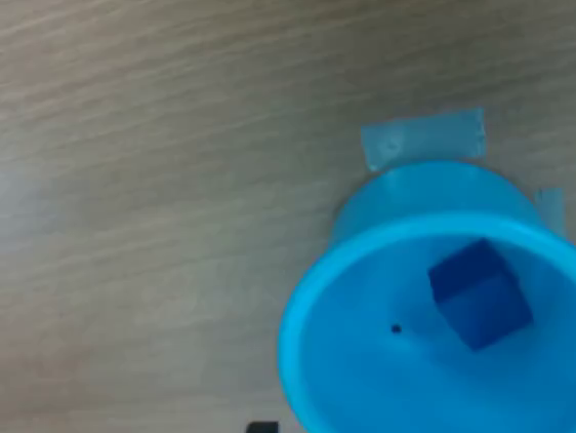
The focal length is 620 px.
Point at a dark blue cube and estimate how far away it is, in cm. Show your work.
Location: (481, 293)
Edges: (454, 254), (503, 336)
Size in the image = sqrt((503 - 454)**2 + (336 - 254)**2) = 96 px
Physical size ~ 3.5 cm
Depth = focal length * physical size / size in the image = 620 * 3.5 / 96 = 22.6 cm
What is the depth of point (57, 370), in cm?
29.4
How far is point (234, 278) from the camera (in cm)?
26.3
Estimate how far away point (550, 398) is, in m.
0.20
